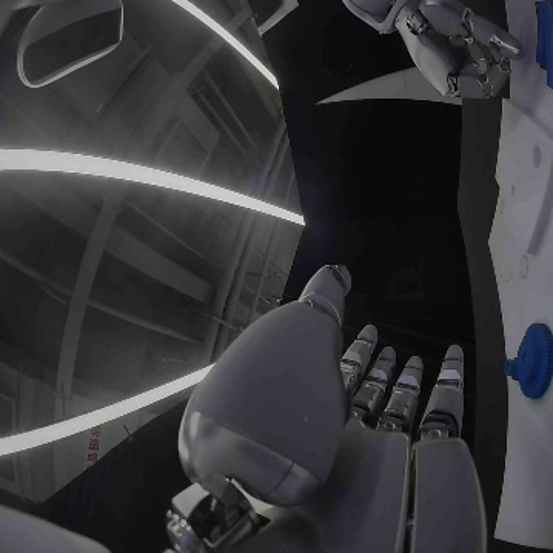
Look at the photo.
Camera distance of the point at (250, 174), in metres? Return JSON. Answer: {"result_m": 2.442}
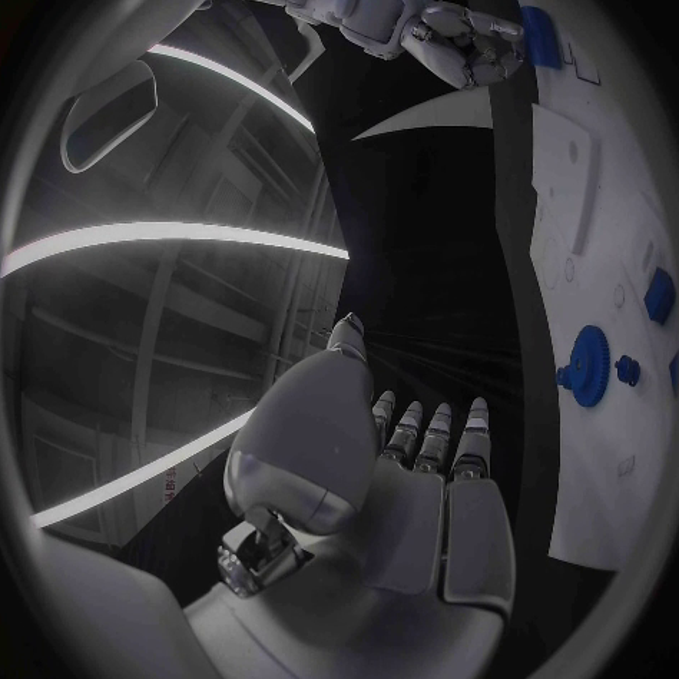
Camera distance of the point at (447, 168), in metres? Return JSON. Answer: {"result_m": 0.866}
